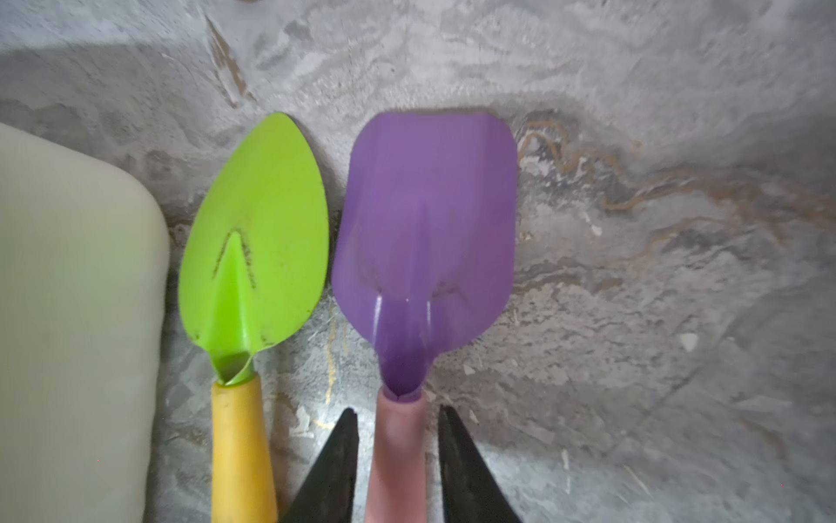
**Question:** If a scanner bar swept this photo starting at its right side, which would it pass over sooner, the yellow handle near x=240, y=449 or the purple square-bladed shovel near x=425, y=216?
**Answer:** the purple square-bladed shovel

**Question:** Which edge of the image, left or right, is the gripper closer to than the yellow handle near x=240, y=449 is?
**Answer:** right

